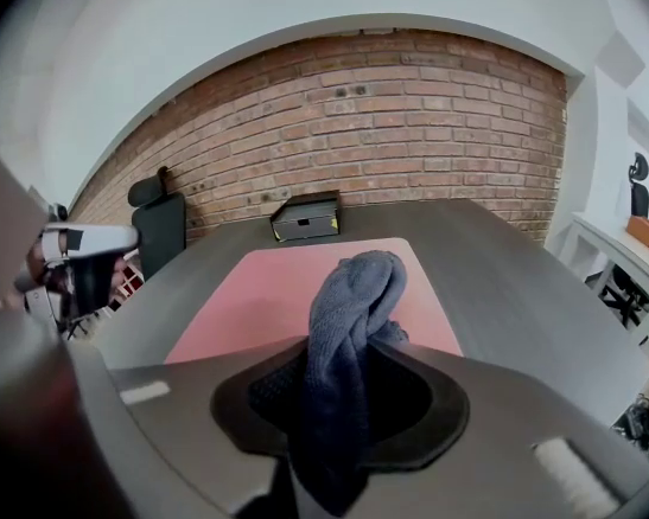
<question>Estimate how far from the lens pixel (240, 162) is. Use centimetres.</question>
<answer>69.2</answer>
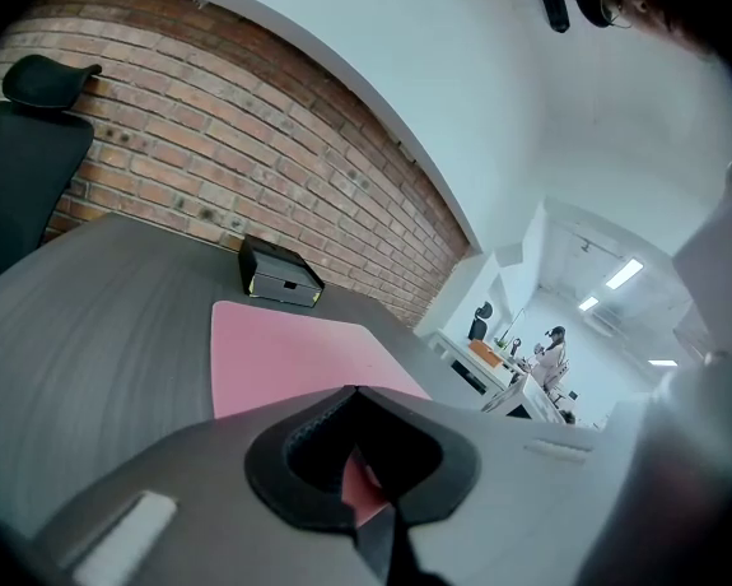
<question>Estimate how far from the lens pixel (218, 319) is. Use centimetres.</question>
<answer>27.3</answer>
